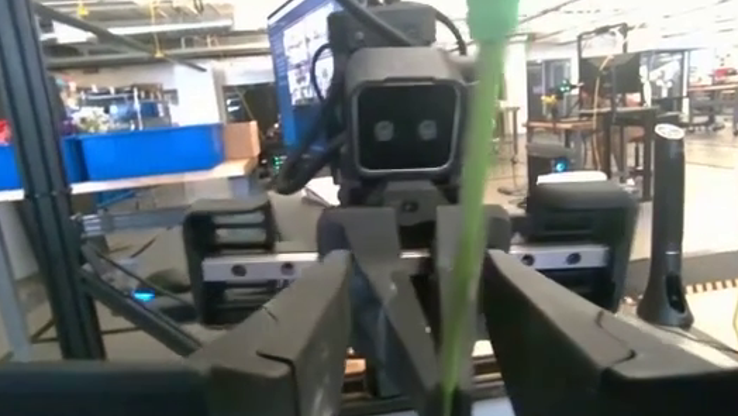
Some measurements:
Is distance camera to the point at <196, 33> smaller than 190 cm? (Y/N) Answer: N
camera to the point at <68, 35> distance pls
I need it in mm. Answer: 4280 mm
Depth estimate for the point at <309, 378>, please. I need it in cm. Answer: 7 cm
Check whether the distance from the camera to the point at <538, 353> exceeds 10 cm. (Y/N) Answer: N
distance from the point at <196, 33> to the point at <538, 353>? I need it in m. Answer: 5.18 m
